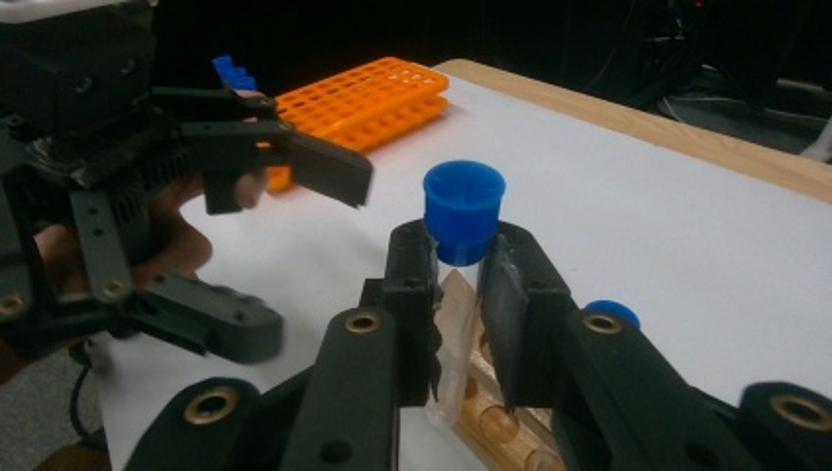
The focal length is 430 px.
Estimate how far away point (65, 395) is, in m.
1.097
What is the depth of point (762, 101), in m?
1.406
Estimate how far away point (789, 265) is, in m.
0.290
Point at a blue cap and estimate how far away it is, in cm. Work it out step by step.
Pixel: (464, 185)
Edge pixels: (465, 161), (465, 265)
Apparent size = 265 - 161 = 104 px
Actual size: about 2.0 cm
Distance from the camera = focal length * actual size / apparent size = 430 * 2.0 / 104 = 8.3 cm
